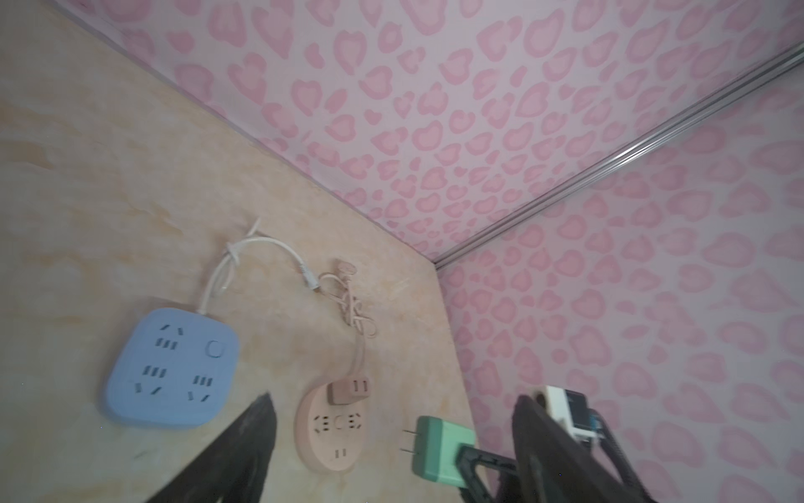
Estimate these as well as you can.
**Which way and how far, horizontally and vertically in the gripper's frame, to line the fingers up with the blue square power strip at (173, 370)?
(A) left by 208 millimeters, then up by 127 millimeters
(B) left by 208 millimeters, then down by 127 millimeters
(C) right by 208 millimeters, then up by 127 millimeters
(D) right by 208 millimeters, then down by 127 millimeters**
(B) left by 208 millimeters, then down by 127 millimeters

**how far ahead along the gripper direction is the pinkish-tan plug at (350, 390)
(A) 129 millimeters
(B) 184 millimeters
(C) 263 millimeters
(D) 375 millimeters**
(B) 184 millimeters

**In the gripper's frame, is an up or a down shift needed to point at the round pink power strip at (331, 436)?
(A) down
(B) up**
(A) down

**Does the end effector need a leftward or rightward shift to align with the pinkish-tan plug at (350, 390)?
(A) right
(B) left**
(B) left

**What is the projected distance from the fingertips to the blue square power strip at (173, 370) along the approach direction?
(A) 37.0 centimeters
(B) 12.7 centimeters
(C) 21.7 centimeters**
(B) 12.7 centimeters

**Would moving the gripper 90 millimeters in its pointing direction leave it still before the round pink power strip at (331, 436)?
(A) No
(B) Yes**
(B) Yes

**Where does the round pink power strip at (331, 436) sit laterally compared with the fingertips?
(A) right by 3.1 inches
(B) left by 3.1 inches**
(B) left by 3.1 inches

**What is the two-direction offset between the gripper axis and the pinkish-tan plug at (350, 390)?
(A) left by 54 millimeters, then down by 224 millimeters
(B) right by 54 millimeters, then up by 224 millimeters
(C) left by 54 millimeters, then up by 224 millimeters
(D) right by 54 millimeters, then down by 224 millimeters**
(A) left by 54 millimeters, then down by 224 millimeters

